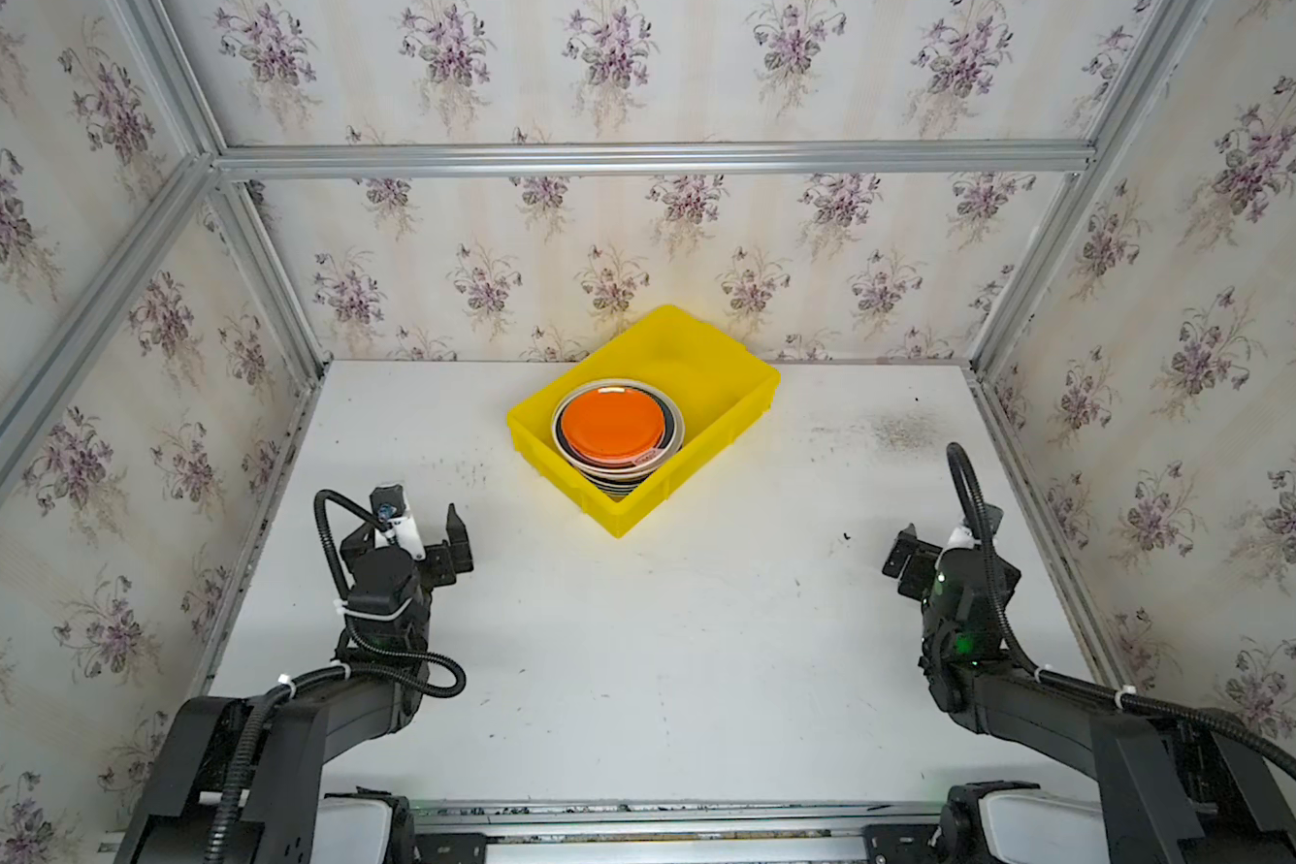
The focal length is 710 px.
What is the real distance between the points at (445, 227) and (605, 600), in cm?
62.9
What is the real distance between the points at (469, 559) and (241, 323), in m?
0.554
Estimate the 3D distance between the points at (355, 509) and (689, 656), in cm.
44.3
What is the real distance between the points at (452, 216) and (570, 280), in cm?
21.2
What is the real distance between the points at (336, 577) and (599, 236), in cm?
69.3
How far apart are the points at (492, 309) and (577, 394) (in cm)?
25.1
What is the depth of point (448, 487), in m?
1.078
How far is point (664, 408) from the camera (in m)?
1.067
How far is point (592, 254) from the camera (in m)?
1.151
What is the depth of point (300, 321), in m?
1.183
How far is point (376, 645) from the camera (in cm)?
68.8
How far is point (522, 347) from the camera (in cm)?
125.8
